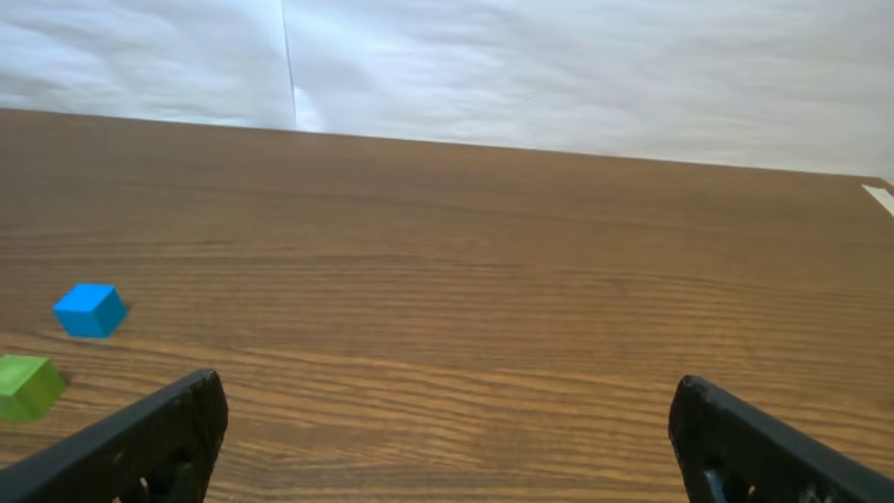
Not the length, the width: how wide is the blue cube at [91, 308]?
Roughly 4.0 cm.
